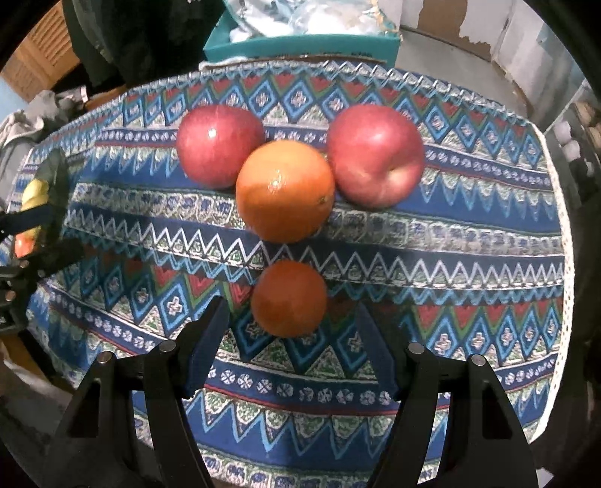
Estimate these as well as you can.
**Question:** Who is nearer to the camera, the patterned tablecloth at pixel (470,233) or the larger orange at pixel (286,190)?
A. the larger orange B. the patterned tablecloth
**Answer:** A.

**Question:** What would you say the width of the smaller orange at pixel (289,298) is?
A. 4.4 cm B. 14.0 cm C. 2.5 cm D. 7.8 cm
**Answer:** A.

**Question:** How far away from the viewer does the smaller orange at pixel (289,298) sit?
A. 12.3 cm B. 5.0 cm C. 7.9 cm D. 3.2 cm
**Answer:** A.

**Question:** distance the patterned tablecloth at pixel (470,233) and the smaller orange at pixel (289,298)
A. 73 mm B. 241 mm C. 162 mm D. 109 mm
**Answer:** C.

